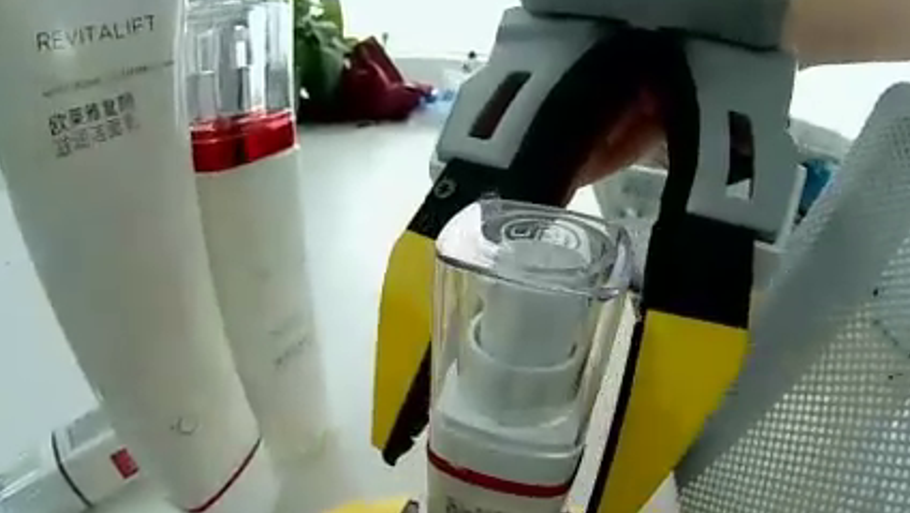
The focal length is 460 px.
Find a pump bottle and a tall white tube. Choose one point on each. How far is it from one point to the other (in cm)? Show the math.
Pump bottle: pixel (503, 415), depth: about 6.9 cm
Tall white tube: pixel (121, 200), depth: about 7.3 cm
Difference in the image plane: about 8.8 cm
Depth difference = 7.3 - 6.9 = 0.4 cm
Straight-line distance = sqrt(difference in the image plane^2 + depth difference^2) = sqrt(8.8^2 + 0.4^2) = 8.8 cm
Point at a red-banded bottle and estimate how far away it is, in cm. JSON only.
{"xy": [254, 222], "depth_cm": 11.7}
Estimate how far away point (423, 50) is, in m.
2.044
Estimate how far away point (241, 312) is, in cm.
12.3
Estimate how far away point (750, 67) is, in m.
0.091
